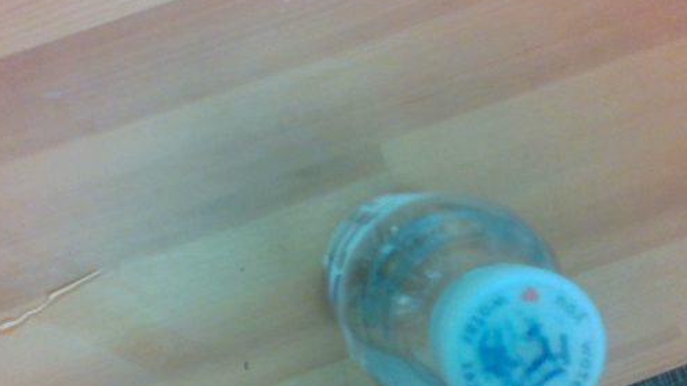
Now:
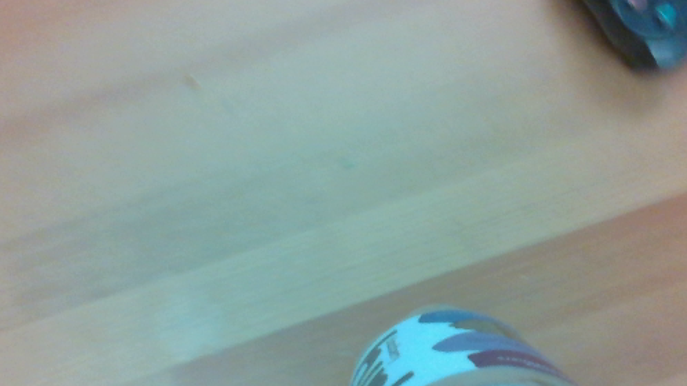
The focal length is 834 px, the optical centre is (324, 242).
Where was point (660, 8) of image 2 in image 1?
out of view
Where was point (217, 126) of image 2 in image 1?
out of view
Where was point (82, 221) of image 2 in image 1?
out of view
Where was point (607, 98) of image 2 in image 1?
out of view
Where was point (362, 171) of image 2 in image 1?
out of view
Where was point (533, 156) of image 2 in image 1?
out of view
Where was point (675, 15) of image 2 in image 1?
out of view
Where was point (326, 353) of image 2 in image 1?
[38, 96]
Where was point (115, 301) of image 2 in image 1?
out of view
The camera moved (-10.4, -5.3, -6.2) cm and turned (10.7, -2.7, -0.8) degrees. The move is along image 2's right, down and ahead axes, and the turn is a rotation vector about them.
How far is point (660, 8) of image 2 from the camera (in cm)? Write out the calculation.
Match in image 1: out of view, so can't triangulate
Estimated depth ≈ 42.0 cm
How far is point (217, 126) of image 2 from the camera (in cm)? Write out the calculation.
Match in image 1: out of view, so can't triangulate
Estimated depth ≈ 43.9 cm
